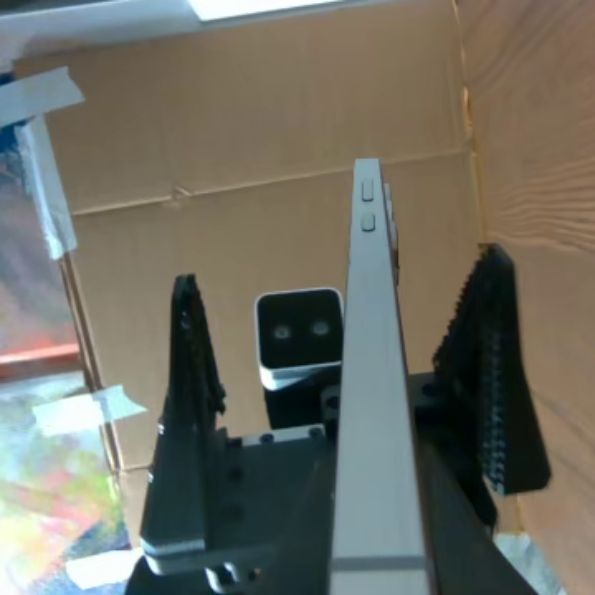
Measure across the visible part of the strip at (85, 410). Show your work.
Actual size ~ 14.0 cm
Edges: (36, 423), (130, 400)
Size in pixels = sqrt((130 - 36)**2 + (423 - 400)**2) = 97 px
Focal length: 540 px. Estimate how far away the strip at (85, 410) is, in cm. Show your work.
Distance from the camera = focal length * actual size / size in pixels = 540 * 14.0 / 97 = 77.9 cm
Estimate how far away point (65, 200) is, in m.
0.72
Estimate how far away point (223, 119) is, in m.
0.72
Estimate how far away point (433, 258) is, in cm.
75.4
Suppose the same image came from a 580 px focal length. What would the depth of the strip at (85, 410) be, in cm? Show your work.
Distance from the camera = focal length * actual size / size in pixels = 580 * 14.0 / 97 = 83.7 cm
